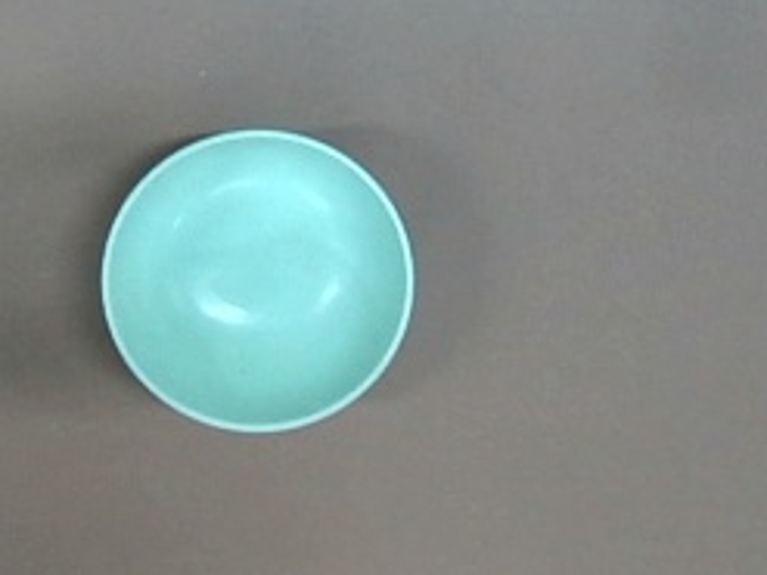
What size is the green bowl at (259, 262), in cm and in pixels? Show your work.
Physical span ≈ 13.9 cm
Opposite edges: (104, 281), (411, 281)
Span in the image = 411 − 104 = 307 px
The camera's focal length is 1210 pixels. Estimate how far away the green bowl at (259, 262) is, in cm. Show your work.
Depth = focal length × physical span ÷ span in the image = 1210 × 13.9 ÷ 307 = 54.8 cm
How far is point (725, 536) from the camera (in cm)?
59.5
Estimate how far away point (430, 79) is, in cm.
54.8
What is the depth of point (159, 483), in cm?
59.0
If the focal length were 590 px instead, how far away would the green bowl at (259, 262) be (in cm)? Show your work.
Depth = focal length × physical span ÷ span in the image = 590 × 13.9 ÷ 307 = 26.7 cm
